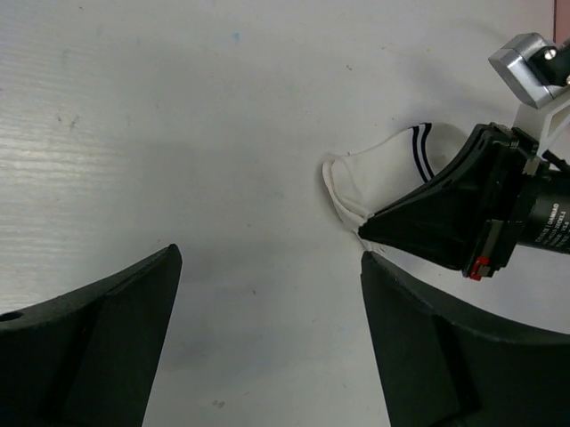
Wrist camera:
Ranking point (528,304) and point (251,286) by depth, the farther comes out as point (528,304).
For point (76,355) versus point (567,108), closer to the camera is point (76,355).
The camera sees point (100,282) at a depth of 10 cm.
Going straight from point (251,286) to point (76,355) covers 19 cm.
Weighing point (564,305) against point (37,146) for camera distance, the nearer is point (37,146).
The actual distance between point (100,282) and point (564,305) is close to 60 cm.
